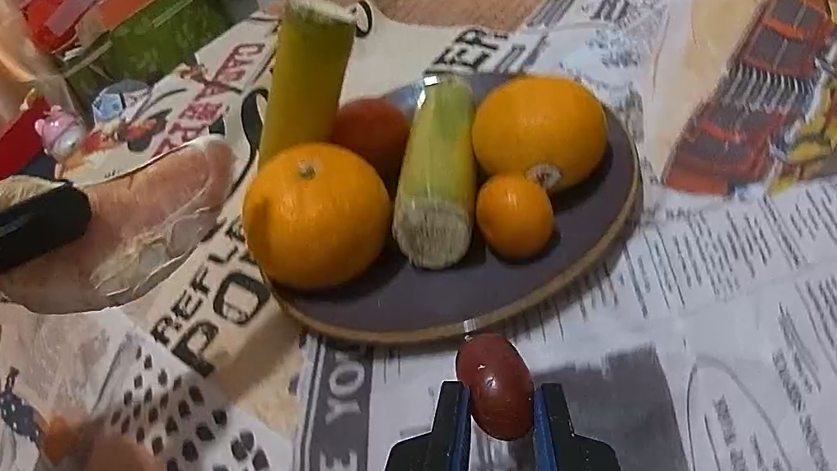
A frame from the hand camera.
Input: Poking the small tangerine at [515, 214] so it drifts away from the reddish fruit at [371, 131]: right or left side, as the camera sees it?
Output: left
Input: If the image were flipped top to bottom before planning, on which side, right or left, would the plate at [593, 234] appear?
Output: right
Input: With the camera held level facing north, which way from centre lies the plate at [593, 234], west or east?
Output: east
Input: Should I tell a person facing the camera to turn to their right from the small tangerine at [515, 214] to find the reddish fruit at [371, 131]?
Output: yes
